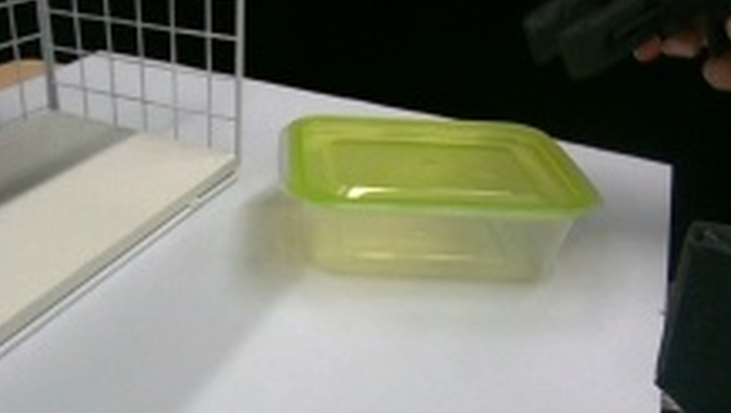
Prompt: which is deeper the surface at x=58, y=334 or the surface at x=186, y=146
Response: the surface at x=186, y=146

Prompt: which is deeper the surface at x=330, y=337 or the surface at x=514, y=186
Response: the surface at x=514, y=186

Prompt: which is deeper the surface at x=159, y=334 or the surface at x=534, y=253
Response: the surface at x=534, y=253

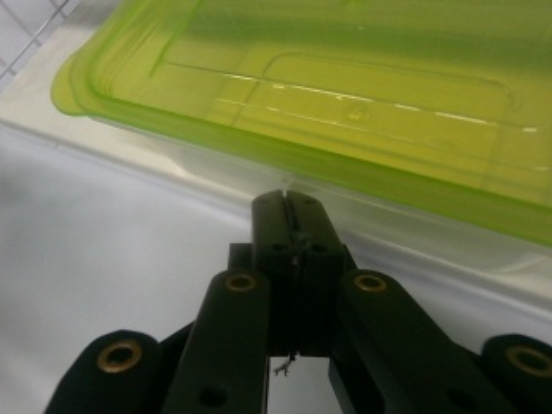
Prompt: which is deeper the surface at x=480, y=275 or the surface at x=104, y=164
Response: the surface at x=104, y=164

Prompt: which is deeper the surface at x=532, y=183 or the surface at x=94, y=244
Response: the surface at x=94, y=244

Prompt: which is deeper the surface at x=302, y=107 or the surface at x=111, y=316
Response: the surface at x=302, y=107

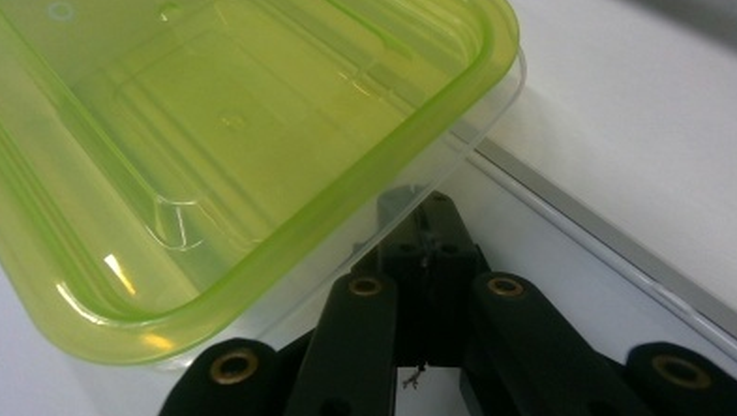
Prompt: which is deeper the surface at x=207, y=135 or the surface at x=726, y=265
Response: the surface at x=207, y=135

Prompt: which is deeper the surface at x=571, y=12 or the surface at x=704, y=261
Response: the surface at x=571, y=12

